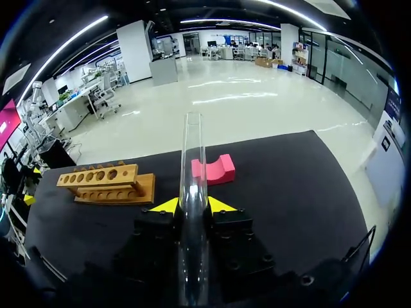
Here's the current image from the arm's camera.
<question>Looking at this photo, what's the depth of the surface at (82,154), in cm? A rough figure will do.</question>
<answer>The camera is separated from the surface at (82,154) by 164 centimeters.</answer>
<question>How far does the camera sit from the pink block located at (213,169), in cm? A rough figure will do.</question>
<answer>The pink block located at (213,169) lies at roughly 26 centimeters from the camera.</answer>
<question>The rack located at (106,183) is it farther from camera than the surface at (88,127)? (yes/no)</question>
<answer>No.</answer>
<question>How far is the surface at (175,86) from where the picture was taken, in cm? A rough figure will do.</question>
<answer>Along the camera's viewing axis, the surface at (175,86) is 308 centimeters out.</answer>
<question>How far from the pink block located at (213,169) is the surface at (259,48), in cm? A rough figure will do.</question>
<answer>Between the surface at (259,48) and the pink block located at (213,169), the distance is 705 centimeters.</answer>
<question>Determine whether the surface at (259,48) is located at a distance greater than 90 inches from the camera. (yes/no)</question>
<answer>Yes.</answer>
